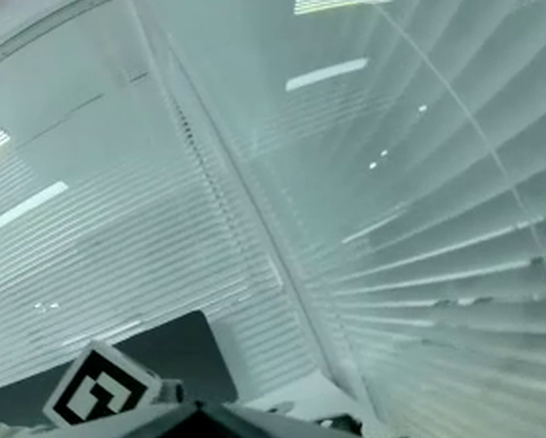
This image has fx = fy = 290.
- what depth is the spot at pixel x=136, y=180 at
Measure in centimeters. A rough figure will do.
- 79 centimeters
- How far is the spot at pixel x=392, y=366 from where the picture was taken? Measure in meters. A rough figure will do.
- 0.42 meters
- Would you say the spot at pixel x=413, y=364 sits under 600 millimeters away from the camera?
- Yes
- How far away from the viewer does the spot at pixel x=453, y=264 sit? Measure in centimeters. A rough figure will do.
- 24 centimeters
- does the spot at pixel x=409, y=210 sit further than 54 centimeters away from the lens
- No
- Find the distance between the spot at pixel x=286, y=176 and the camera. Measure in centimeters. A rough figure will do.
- 54 centimeters
